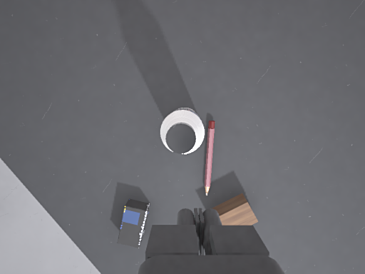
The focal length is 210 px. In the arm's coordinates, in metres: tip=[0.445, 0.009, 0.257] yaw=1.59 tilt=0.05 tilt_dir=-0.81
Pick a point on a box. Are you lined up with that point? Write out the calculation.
Box: at (133, 223)
Where the gripper would land: (192, 146)
Error right in the picture ≈ -0.093 m
Error up in the picture ≈ -0.121 m
Picture right, in the arm's axes = (cos(yaw), sin(yaw)) = (cos(1.59), sin(1.59)) = (-0.019, 1.000)
Picture up, in the arm's axes = (-sin(yaw), cos(yaw)) = (-1.000, -0.019)
Move = error right × picture right + error up × picture up = -0.093 × (-0.019, 1.000) + (-0.121) × (-1.000, -0.019) = (0.123, -0.091) m
Target = tip + move = (0.445, 0.009) + (0.123, -0.091) = (0.568, -0.082) m
Distance to move = √(0.123² + (-0.091)²) = 0.153 m
Lined up (within 0.02 m)? 0.153 ≥ 0.02, so no
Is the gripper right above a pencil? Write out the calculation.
Pencil: at (209, 155)
Where the gripper would land: (192, 146)
Error right in the picture ≈ 0.026 m
Error up in the picture ≈ -0.012 m
Picture right, in the arm's axes = (cos(yaw), sin(yaw)) = (cos(1.59), sin(1.59)) = (-0.019, 1.000)
Picture up, in the arm's axes = (-sin(yaw), cos(yaw)) = (-1.000, -0.019)
Move = error right × picture right + error up × picture up = 0.026 × (-0.019, 1.000) + (-0.012) × (-1.000, -0.019) = (0.012, 0.026) m
Target = tip + move = (0.445, 0.009) + (0.012, 0.026) = (0.457, 0.035) m
Distance to move = √(0.012² + 0.026²) = 0.029 m
Lined up (within 0.02 m)? 0.029 ≥ 0.02, so no
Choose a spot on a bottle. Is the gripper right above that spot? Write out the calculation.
Bottle: at (182, 132)
Where the gripper would land: (192, 146)
Error right in the picture ≈ -0.012 m
Error up in the picture ≈ 0.042 m
Picture right, in the arm's axes = (cos(yaw), sin(yaw)) = (cos(1.59), sin(1.59)) = (-0.019, 1.000)
Picture up, in the arm's axes = (-sin(yaw), cos(yaw)) = (-1.000, -0.019)
Move = error right × picture right + error up × picture up = -0.012 × (-0.019, 1.000) + 0.042 × (-1.000, -0.019) = (-0.042, -0.013) m
Target = tip + move = (0.445, 0.009) + (-0.042, -0.013) = (0.403, -0.004) m
Distance to move = √((-0.042)² + (-0.013)²) = 0.044 m
Lined up (within 0.02 m)? 0.044 ≥ 0.02, so no
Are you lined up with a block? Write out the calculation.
Block: at (236, 212)
Where the gripper would land: (192, 146)
Error right in the picture ≈ 0.067 m
Error up in the picture ≈ -0.095 m
Picture right, in the arm's axes = (cos(yaw), sin(yaw)) = (cos(1.59), sin(1.59)) = (-0.019, 1.000)
Picture up, in the arm's axes = (-sin(yaw), cos(yaw)) = (-1.000, -0.019)
Move = error right × picture right + error up × picture up = 0.067 × (-0.019, 1.000) + (-0.095) × (-1.000, -0.019) = (0.094, 0.069) m
Target = tip + move = (0.445, 0.009) + (0.094, 0.069) = (0.539, 0.078) m
Distance to move = √(0.094² + 0.069²) = 0.117 m
Lined up (within 0.02 m)? 0.117 ≥ 0.02, so no
